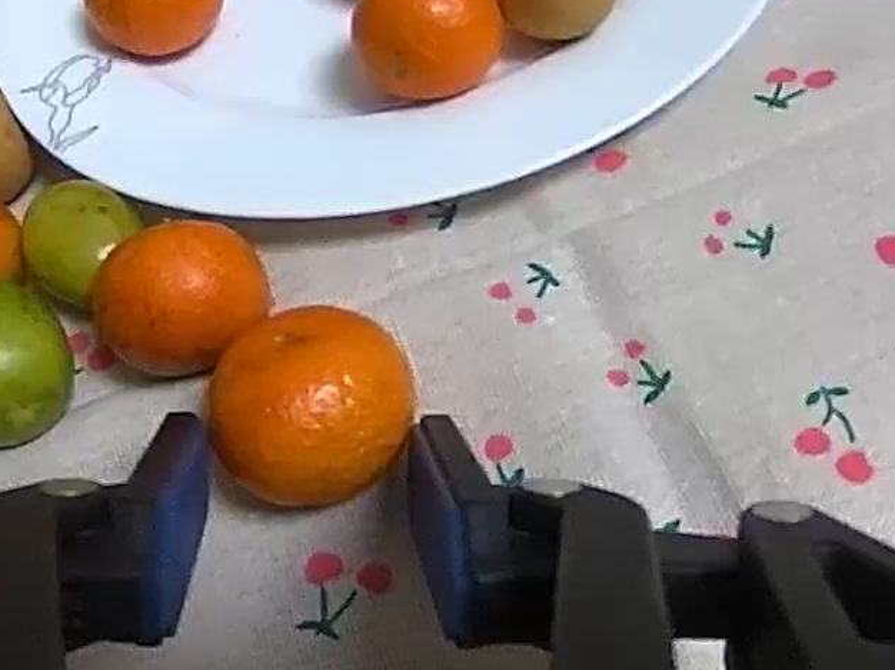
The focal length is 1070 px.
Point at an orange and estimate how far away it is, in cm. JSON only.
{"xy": [312, 406], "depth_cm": 14.3}
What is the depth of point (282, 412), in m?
0.144
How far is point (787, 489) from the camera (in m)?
0.148
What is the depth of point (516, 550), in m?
0.101
